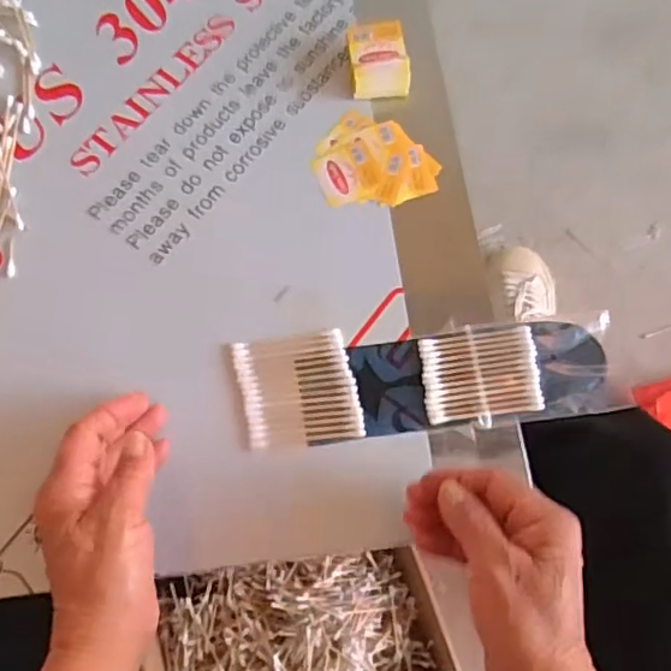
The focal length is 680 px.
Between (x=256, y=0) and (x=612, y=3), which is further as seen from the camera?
(x=612, y=3)

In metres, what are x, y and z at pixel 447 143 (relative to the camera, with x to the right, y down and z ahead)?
(0.081, -0.139, 0.491)

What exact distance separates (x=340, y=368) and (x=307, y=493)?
0.275ft

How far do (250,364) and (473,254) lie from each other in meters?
0.166

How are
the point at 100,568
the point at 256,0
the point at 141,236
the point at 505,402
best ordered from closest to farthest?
the point at 100,568
the point at 505,402
the point at 141,236
the point at 256,0

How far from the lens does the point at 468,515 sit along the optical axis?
344mm

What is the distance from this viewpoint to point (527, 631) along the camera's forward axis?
0.981ft

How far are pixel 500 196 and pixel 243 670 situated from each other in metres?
0.715

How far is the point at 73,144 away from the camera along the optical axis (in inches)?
19.43

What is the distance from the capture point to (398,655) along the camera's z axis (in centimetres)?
74.1

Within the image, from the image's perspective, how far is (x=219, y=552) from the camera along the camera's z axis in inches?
16.49

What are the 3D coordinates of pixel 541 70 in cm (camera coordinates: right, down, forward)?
(30.4, -39.1, 100.3)

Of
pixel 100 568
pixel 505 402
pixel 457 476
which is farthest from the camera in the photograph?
pixel 505 402

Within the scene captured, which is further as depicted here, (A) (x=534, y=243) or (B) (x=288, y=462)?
(A) (x=534, y=243)

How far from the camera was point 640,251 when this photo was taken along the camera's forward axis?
946 mm

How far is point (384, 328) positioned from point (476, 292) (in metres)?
0.066

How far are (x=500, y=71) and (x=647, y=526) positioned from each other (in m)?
0.783

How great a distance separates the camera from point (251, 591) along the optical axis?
0.773 m

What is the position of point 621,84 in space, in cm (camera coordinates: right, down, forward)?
(40.6, -35.6, 96.6)

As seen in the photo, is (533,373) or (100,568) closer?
(100,568)

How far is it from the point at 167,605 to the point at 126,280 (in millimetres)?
493

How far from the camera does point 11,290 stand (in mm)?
457

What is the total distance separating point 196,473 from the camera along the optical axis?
1.393ft
